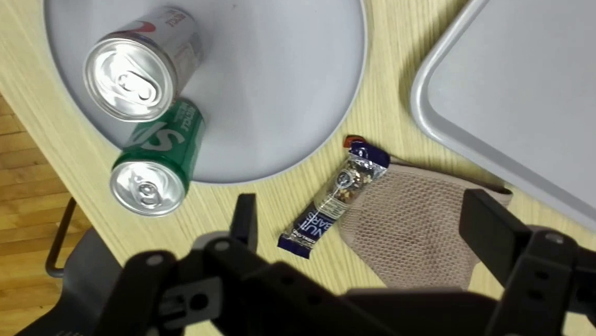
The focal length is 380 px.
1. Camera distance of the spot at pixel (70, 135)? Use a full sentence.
The distance between the lens and the spot at pixel (70, 135) is 36.7 cm.
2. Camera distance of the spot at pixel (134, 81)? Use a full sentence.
The distance between the lens and the spot at pixel (134, 81) is 23.1 cm.
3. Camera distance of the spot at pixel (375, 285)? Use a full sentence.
The distance between the lens and the spot at pixel (375, 285) is 50.1 cm.
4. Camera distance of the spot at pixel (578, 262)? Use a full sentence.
The distance between the lens and the spot at pixel (578, 262) is 11.2 cm.
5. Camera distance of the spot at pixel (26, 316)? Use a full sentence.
The distance between the lens and the spot at pixel (26, 316) is 158.5 cm.
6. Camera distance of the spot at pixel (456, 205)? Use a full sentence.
The distance between the lens and the spot at pixel (456, 205) is 39.3 cm.
